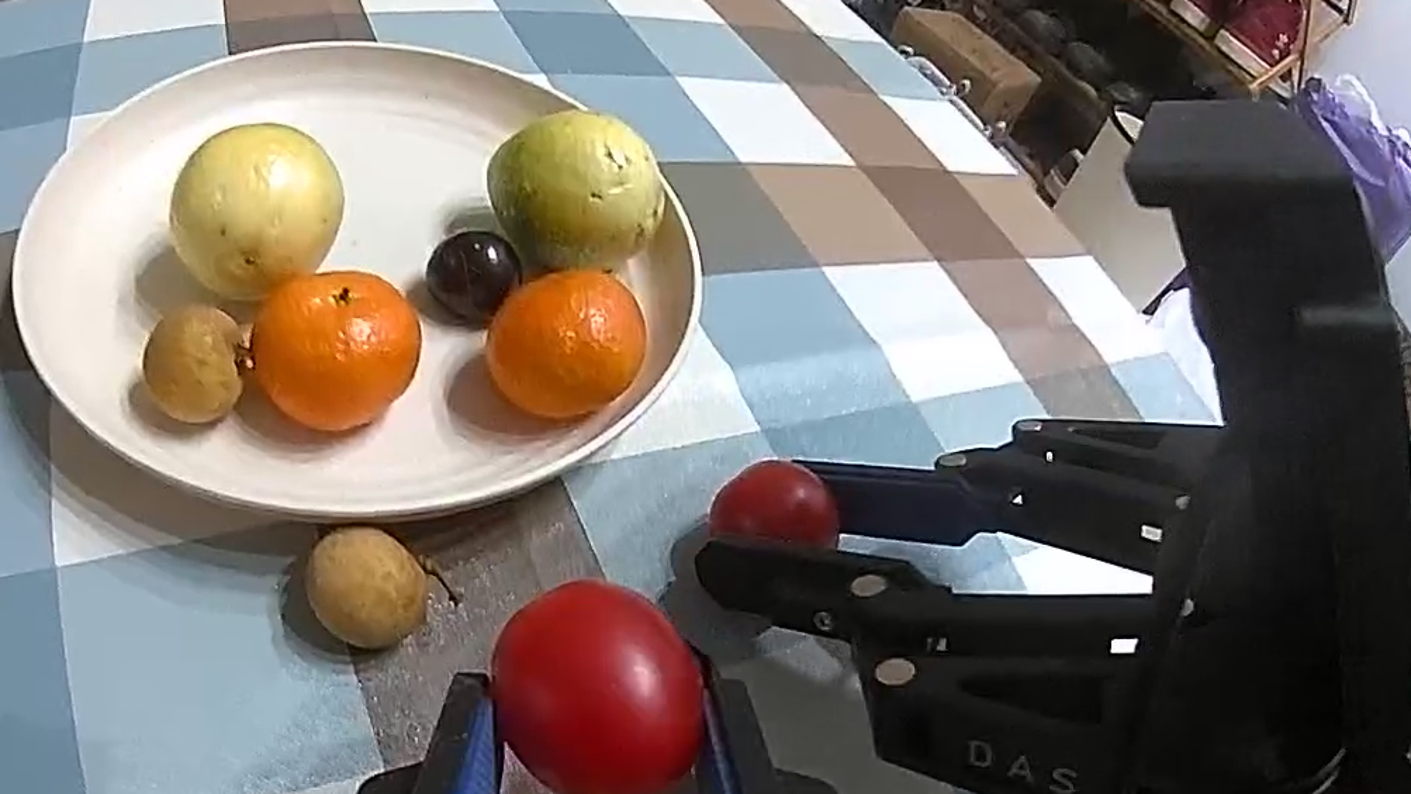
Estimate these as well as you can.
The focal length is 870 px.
depth from camera for the red tomato at (602,687)
I need it in cm. Digits only.
=> 11.2
Ignore everything else; how wide is the loose longan at (366,586)? I need it in cm. Digits only.
=> 2.8
Looking at this photo, what's the depth of the loose longan at (366,586)? I need it in cm. Digits only.
=> 17.1
Tell me the distance between the camera and the cream plate at (342,480). I need it in cm. Digits only.
=> 20.5
